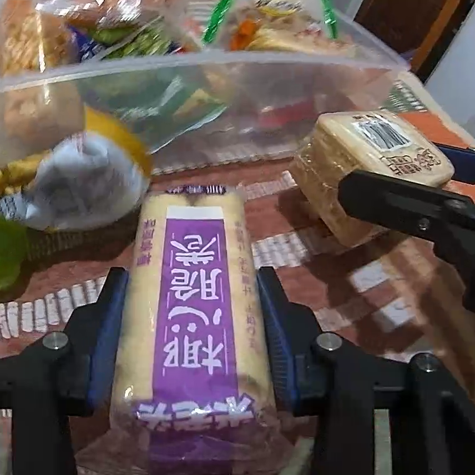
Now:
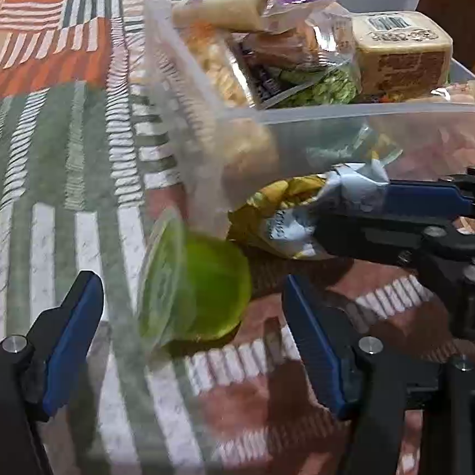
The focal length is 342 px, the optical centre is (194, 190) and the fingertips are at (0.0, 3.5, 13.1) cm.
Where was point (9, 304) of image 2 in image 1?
out of view
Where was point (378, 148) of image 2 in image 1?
[192, 105]
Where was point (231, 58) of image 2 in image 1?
[39, 27]
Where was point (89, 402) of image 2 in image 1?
out of view
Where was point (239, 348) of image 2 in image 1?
[23, 304]
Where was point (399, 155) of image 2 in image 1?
[223, 112]
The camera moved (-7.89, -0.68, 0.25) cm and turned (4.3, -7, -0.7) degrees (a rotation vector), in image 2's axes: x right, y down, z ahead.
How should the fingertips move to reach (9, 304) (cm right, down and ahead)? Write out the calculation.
Same point in image 1: out of view, so can't triangulate
Depth by eye ≈ 13.2 cm
Right of the camera ≈ -8.4 cm
Down from the camera ≈ 5.2 cm
Offset = (right, down, depth) - fingertips = (-8.4, 5.2, 13.2) - (0.0, 3.5, 13.1) = (-8.4, 1.7, 0.1) cm
Between the fingers? no
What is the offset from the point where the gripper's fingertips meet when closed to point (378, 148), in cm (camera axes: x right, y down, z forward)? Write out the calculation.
Same point in image 1: (192, 105)
Lens distortion: too large to triangulate
Depth by eye ≈ 14.6 cm
Right of the camera ≈ 8.8 cm
Down from the camera ≈ -2.0 cm
Offset = (right, down, depth) - fingertips = (8.8, -2.0, 14.6) - (0.0, 3.5, 13.1) = (8.8, -5.5, 1.5) cm
Between the fingers? no
